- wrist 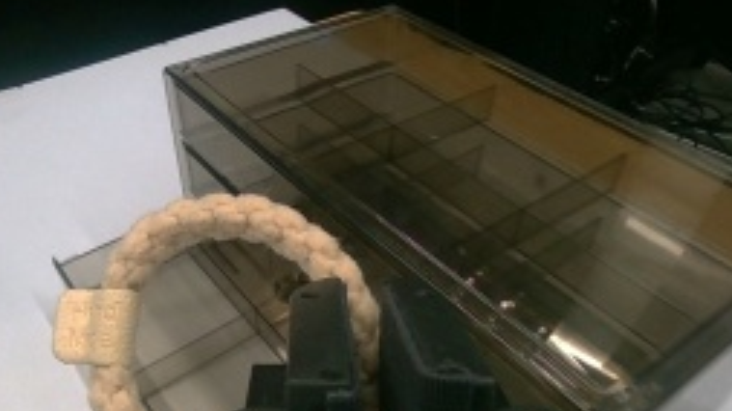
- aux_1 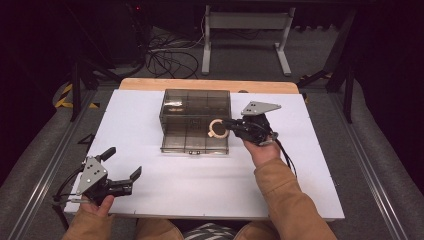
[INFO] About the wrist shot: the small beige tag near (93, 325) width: 0.013 meters.
